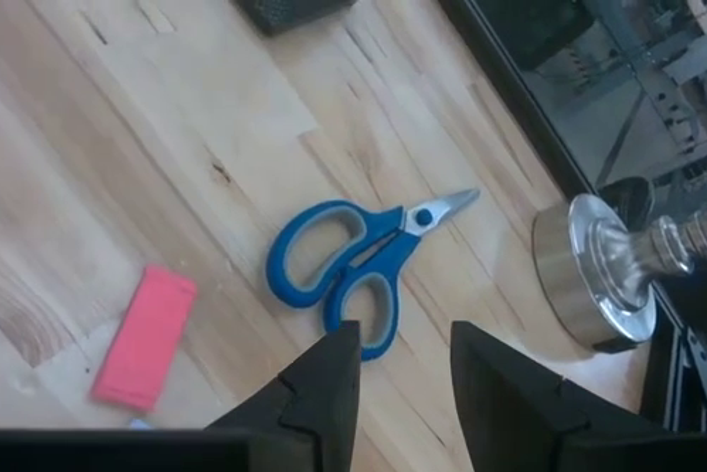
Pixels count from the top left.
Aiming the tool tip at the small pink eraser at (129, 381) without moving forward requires 8.7 cm to the left and 3.5 cm down.
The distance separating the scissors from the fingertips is 14.7 cm.
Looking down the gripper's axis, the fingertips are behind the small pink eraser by 3.0 cm.
